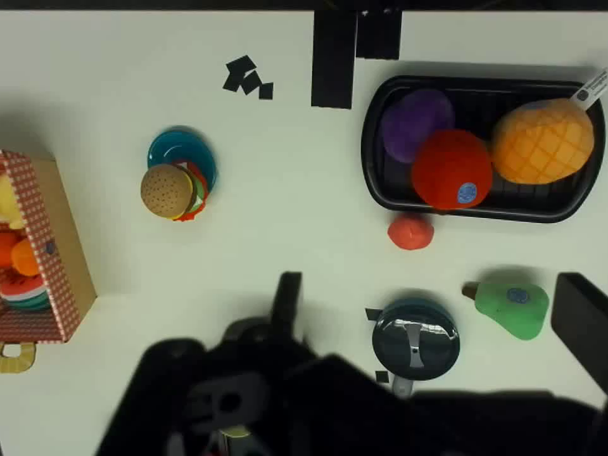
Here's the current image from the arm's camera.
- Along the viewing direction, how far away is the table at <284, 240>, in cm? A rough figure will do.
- roughly 63 centimetres
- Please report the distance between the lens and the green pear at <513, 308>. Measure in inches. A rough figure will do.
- roughly 20 inches
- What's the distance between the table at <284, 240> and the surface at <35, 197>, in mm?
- roughly 336 millimetres
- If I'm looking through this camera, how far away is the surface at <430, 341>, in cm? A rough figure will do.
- roughly 59 centimetres
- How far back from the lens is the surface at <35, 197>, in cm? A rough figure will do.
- roughly 65 centimetres
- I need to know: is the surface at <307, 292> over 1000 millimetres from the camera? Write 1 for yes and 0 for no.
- 0
